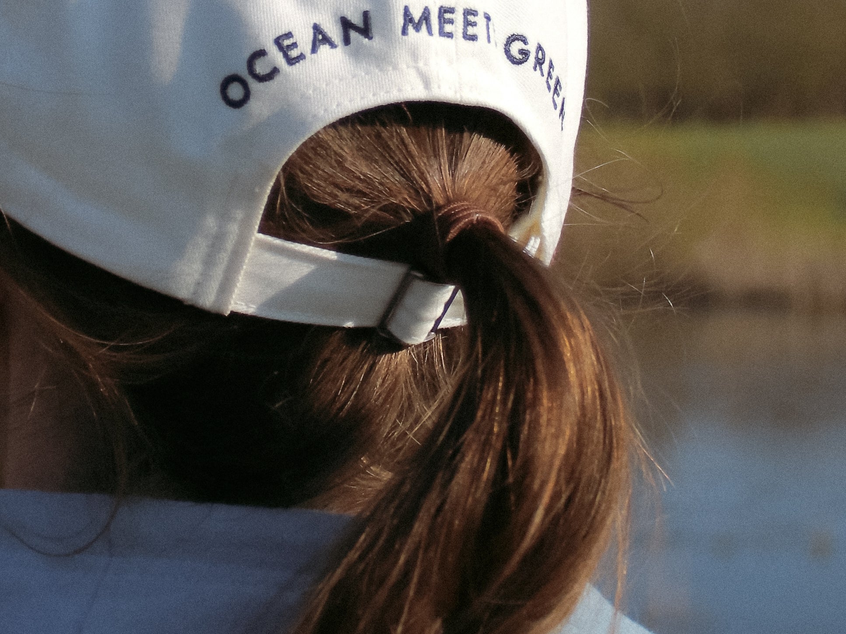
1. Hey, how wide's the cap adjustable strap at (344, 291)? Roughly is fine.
~18 millimetres
